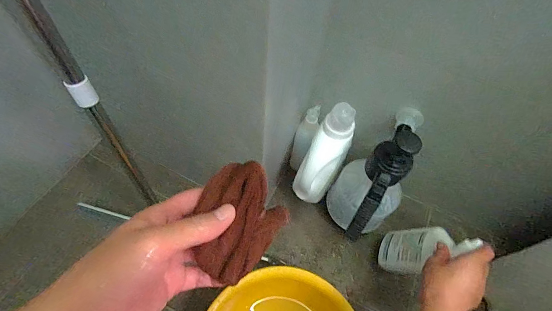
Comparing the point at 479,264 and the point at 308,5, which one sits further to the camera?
the point at 308,5

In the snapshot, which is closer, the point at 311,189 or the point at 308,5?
the point at 308,5

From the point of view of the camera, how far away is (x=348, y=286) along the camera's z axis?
66.0 cm

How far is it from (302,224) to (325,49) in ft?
1.364

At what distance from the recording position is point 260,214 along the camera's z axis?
0.244 metres

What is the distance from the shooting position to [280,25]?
0.536 meters

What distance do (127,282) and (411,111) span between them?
0.548 meters

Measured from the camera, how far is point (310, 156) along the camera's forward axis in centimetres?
56.4

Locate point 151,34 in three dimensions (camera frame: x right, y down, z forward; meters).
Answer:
(-0.188, -0.184, 0.421)

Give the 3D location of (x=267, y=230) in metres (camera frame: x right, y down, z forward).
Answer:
(-0.008, 0.068, 0.251)

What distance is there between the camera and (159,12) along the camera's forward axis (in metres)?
0.423

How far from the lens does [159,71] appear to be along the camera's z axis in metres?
0.450

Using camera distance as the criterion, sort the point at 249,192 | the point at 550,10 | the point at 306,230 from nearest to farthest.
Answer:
the point at 249,192, the point at 550,10, the point at 306,230

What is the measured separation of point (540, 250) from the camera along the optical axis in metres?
0.530

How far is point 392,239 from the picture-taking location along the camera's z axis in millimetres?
617

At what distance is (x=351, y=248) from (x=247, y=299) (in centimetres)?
28.0

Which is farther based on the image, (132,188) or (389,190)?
(389,190)

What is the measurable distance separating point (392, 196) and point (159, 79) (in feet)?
1.565

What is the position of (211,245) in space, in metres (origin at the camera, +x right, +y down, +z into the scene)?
(-0.051, 0.071, 0.219)

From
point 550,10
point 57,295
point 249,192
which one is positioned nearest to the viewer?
point 57,295

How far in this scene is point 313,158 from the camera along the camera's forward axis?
562 millimetres

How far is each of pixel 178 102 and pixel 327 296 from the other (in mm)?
465

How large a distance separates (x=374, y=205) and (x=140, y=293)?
0.389 m
